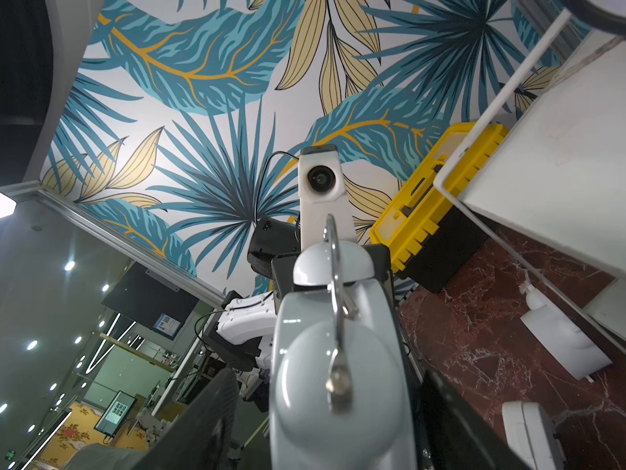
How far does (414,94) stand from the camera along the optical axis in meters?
0.62

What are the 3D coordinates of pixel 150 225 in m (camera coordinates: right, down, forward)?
(-0.432, -0.024, 0.727)

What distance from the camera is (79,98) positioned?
2.045 ft

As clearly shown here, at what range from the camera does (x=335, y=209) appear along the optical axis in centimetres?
19.9

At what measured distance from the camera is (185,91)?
0.62m

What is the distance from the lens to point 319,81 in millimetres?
612

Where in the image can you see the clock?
(335, 367)

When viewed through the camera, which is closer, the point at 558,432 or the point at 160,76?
the point at 558,432

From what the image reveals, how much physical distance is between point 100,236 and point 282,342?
828 millimetres

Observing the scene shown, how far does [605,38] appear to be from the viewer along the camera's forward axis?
15.0cm

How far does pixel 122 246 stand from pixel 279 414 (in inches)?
32.13

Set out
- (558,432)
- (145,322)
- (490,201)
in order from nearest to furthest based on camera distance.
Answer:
(490,201)
(558,432)
(145,322)

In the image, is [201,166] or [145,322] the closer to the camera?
[201,166]

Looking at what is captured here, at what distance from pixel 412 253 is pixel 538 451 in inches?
13.67

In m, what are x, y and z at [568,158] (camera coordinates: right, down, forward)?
(0.135, -0.038, 0.132)

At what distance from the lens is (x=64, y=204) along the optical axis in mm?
696

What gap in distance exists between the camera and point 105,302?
0.81 m

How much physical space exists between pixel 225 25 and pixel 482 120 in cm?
61.3
